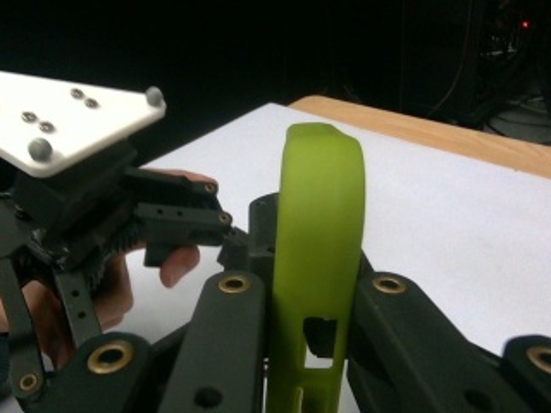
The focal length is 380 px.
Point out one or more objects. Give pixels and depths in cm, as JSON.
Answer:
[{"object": "case", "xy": [315, 250], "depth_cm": 7.4}]

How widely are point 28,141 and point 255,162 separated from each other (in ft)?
1.256

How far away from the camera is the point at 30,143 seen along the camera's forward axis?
4.73 inches

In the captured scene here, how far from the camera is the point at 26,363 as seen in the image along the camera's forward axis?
0.407 ft

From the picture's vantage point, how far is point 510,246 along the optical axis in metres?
0.316

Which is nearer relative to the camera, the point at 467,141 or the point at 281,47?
the point at 467,141

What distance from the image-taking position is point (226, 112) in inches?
54.76

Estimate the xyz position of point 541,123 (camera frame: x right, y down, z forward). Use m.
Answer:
(1.116, -0.352, 1.635)

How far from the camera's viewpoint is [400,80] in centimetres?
149.7

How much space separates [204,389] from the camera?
5.0 cm

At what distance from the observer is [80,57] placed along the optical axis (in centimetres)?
97.9

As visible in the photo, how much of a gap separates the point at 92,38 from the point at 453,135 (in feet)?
3.103

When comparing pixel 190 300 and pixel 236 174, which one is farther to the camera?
pixel 236 174

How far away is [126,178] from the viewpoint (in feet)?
0.616

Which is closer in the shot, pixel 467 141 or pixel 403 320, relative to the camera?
pixel 403 320

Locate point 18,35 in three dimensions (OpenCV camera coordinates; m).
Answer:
(-0.628, -0.418, 0.866)

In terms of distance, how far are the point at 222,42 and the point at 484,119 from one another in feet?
3.833

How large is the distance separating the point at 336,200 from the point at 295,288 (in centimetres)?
2.0
